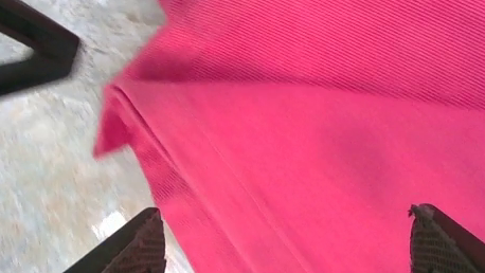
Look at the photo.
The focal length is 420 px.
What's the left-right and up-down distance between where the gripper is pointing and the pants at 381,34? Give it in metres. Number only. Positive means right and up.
(+0.041, +0.013)
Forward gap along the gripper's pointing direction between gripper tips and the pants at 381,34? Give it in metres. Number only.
0.096
